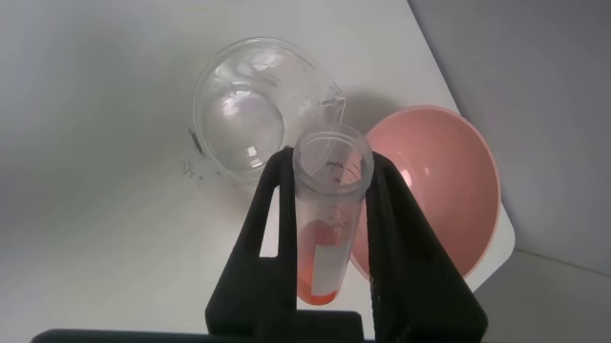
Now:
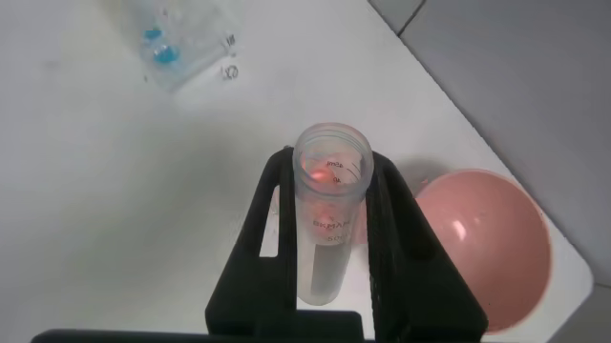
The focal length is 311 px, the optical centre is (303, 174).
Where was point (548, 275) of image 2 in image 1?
[491, 234]
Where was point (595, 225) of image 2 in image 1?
[536, 184]
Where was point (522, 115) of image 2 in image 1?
[493, 48]
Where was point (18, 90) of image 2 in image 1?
out of view
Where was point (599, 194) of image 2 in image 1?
[551, 150]
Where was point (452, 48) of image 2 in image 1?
out of view
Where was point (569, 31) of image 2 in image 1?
out of view
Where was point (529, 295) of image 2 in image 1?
[467, 255]
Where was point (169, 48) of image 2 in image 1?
out of view
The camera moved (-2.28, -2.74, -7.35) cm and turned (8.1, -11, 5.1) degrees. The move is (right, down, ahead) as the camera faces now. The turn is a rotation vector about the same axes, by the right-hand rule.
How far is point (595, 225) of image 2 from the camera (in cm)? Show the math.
Match in image 1: (536, 184)
Lens distortion: small
Without the rotation = (536, 184) rotated by (-8.1, 11, -5.1) degrees = (652, 207)
Disparity in x = 652 - 595 = 57 px
Pixels from centre = 652 - 303 = 349 px
Depth = (focal length × move right - pixels from centre × move ahead) / disparity = (311 × (-2.28) - 349 × (-7.35)) / 57 = (-709.08 - (-2565.15)) / 57 = 1856.07 / 57 = 32.6 cm
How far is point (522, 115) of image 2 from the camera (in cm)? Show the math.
Match in image 1: (493, 48)
Lens distortion: small
Without the rotation = (493, 48) rotated by (-8.1, 11, -5.1) degrees = (561, 62)
Disparity in y = 62 - 115 = -53 px
Pixels from centre = 62 - 174 = -112 px
Depth = (focal length × move down - pixels from centre × move ahead) / disparity = (311 × (-2.74) - (-112) × (-7.35)) / (-53) = (-852.14 - 823.2) / (-53) = -1675.34 / (-53) = 31.6 cm
